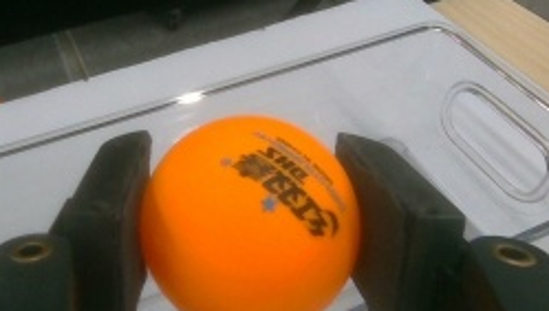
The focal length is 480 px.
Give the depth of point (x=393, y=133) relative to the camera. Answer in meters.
0.268 m.
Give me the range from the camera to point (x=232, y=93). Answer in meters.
0.189 m.
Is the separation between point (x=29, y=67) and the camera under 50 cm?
No.
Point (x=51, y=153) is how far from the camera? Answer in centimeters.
16.3 cm.
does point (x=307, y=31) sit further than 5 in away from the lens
Yes.
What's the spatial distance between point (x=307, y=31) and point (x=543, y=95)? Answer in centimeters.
17.0 cm.
